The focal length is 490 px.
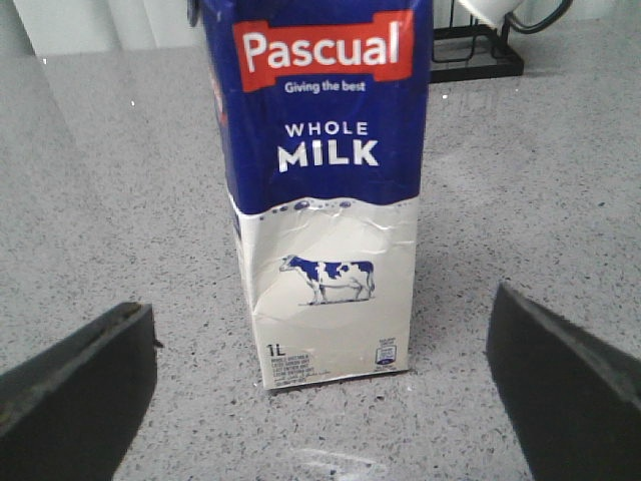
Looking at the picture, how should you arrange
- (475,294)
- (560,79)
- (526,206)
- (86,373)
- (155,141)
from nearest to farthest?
(86,373) < (475,294) < (526,206) < (155,141) < (560,79)

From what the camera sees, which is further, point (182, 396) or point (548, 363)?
point (182, 396)

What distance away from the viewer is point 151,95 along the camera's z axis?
55.6 cm

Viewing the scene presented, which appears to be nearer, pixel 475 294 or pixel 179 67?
pixel 475 294

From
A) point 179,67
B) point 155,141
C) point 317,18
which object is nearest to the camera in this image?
point 317,18

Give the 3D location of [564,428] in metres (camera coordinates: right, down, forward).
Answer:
(0.037, 0.032, 0.076)

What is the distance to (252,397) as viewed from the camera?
252 millimetres

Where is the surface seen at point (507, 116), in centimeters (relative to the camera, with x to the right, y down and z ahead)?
(17.2, -9.4, 45.7)

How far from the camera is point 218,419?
9.60 inches

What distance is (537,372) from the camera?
0.277 feet

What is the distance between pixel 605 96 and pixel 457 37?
19.8 centimetres

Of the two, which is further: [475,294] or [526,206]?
[526,206]

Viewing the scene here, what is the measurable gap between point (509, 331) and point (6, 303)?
327 mm

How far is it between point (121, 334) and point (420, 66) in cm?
12.2

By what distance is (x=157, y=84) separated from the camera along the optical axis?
0.578 meters

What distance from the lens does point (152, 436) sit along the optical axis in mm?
239

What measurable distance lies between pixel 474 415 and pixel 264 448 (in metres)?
0.100

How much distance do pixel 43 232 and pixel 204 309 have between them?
0.161m

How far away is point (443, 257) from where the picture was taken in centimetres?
32.0

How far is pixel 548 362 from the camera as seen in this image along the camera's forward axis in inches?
3.19

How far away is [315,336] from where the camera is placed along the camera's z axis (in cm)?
22.6

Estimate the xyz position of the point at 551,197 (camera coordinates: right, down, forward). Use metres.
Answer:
(0.167, -0.015, 0.358)

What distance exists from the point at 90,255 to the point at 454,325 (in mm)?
250
